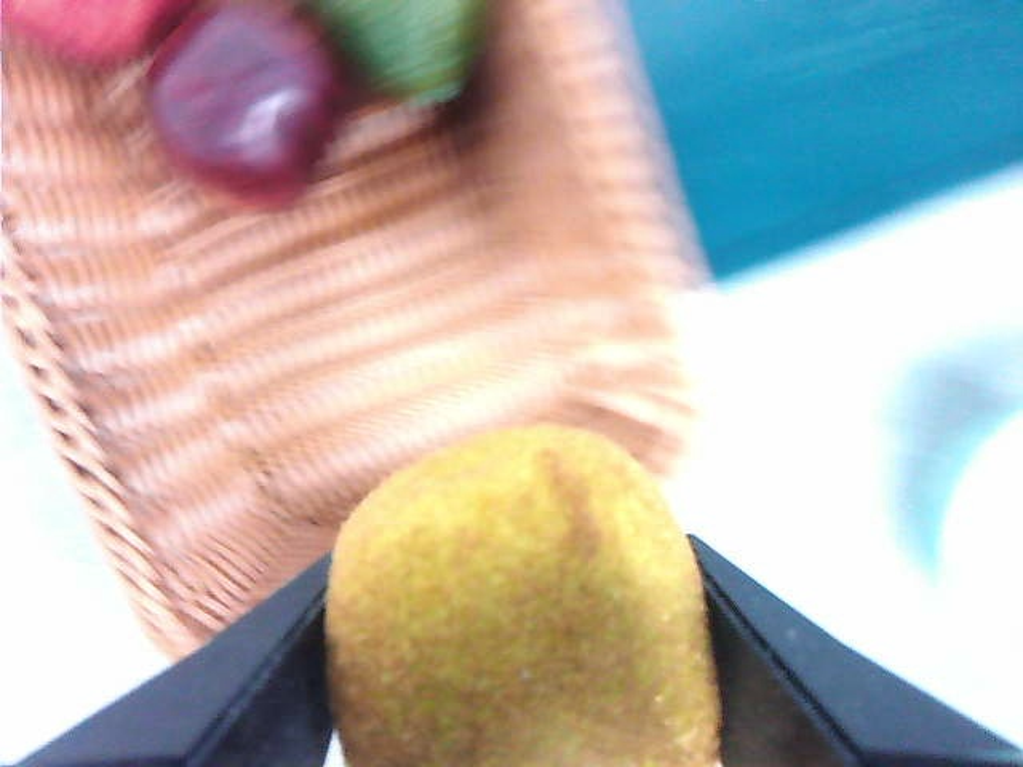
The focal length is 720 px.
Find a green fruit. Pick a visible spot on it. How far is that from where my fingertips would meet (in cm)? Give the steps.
Where the fingertips would meet: pixel (529, 558), depth ≈ 12.3 cm
Green fruit: pixel (517, 611), depth ≈ 8.7 cm
Forward = object depth - fingertip depth = 8.7 - 12.3 = -3.6 cm
Right of the fingertips ≈ -0.2 cm
Down from the fingertips ≈ -0.2 cm
Straight-line distance = √(forward² + right² + down²) = √((-3.6)² + (-0.2)² + (-0.2)²) = 3.6 cm
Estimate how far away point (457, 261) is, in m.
0.275
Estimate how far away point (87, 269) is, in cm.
23.3
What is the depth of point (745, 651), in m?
0.091
